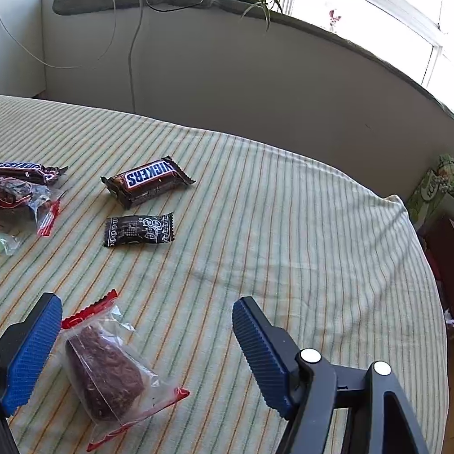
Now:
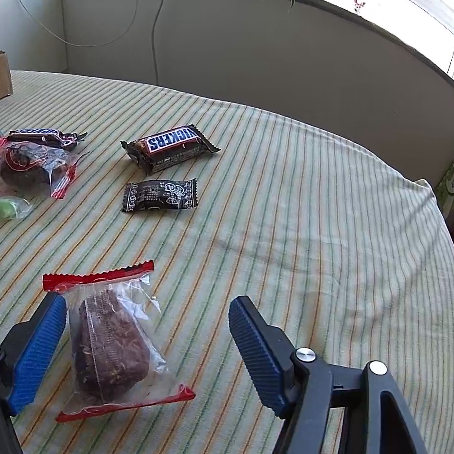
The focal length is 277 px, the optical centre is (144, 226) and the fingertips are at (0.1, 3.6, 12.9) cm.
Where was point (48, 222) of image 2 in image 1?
[36, 258]
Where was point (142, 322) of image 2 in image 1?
[128, 350]
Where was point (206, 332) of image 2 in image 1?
[185, 357]
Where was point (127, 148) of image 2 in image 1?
[107, 183]
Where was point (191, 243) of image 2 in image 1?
[168, 275]
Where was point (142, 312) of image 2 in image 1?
[126, 343]
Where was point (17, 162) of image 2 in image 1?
[4, 200]
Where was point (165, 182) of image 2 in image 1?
[143, 217]
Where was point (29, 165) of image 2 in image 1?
[16, 203]
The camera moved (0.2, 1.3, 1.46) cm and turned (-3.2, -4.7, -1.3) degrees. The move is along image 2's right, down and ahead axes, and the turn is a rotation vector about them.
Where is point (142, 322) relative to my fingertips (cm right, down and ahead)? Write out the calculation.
Same point in image 1: (128, 350)
Lens distortion: too large to triangulate
Estimated depth: about 11.2 cm
Right of the camera: about -0.1 cm
Down from the camera: about 4.1 cm
Offset = (right, down, depth) - fingertips = (-0.1, 4.1, 11.2) - (0.1, 3.6, 12.9) = (-0.2, 0.5, -1.7) cm
Is that point where the fingertips would close? yes
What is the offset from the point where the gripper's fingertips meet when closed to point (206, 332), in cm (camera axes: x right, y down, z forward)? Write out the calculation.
Same point in image 1: (185, 357)
Lens distortion: too large to triangulate
Estimated depth: about 13.2 cm
Right of the camera: about 3.1 cm
Down from the camera: about 5.4 cm
Offset = (right, down, depth) - fingertips = (3.1, 5.4, 13.2) - (0.1, 3.6, 12.9) = (3.0, 1.8, 0.3) cm
Is that point where the fingertips would close? maybe
